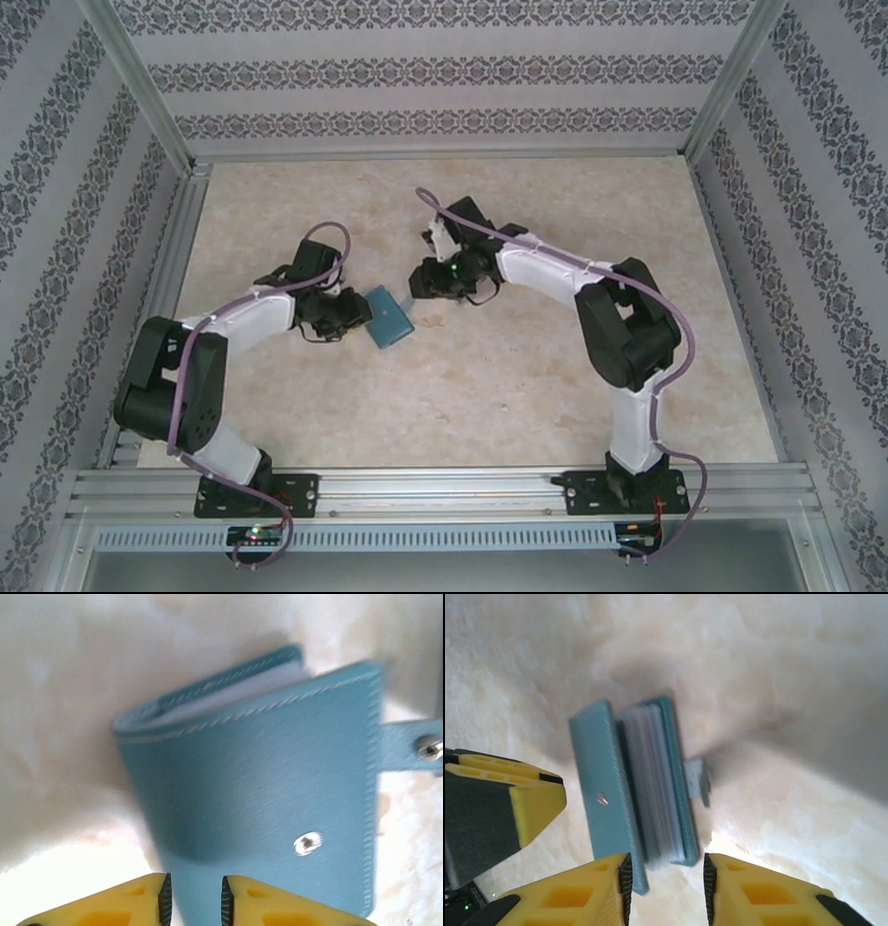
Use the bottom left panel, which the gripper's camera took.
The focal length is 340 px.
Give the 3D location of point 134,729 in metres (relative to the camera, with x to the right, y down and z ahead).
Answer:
(-0.023, -0.008, 0.088)

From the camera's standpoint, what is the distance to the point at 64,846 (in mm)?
101

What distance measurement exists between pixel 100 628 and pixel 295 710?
0.058m

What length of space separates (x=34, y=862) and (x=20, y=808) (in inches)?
0.71

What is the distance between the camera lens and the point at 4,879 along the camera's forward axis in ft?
0.307

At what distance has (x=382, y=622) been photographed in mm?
157

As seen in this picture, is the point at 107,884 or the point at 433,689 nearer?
the point at 107,884

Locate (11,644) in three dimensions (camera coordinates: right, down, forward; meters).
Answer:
(-0.053, -0.029, 0.081)

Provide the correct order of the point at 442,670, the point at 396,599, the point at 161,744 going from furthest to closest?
the point at 442,670 > the point at 396,599 > the point at 161,744

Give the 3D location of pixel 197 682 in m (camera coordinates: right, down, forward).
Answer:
(-0.008, -0.026, 0.112)

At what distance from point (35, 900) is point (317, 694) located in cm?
10.3

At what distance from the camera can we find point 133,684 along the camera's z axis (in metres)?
0.101

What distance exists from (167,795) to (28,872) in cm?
5.1

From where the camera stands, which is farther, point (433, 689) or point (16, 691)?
point (433, 689)

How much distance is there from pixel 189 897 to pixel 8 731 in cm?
7.3

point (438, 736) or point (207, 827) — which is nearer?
point (207, 827)

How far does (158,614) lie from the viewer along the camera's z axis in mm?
101

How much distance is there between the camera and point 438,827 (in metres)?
0.246

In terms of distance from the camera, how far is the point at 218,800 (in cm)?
9.1

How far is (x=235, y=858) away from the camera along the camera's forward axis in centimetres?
10.0

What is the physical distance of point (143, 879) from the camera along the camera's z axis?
83 mm

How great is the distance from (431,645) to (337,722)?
5.02 inches

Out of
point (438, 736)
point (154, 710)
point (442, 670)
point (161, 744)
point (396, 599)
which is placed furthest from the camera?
point (442, 670)
